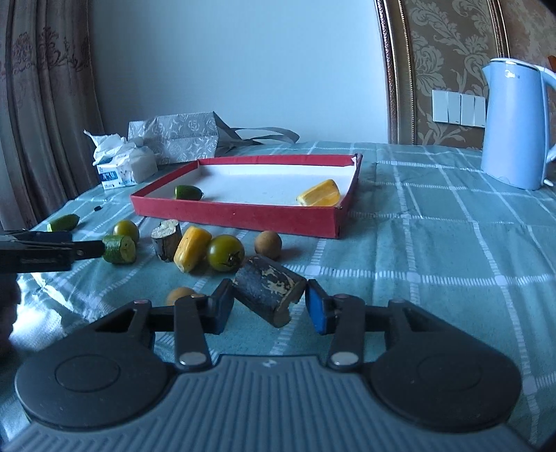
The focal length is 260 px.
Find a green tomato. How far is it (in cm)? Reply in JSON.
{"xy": [226, 251], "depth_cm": 21.9}
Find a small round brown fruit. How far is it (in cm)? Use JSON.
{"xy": [267, 242], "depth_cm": 23.2}
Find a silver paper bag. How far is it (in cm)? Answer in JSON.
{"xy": [186, 137], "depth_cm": 60.4}
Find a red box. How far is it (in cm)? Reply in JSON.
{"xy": [269, 182], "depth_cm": 41.4}
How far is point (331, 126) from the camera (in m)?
0.758
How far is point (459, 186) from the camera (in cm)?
32.4
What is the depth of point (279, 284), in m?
0.118
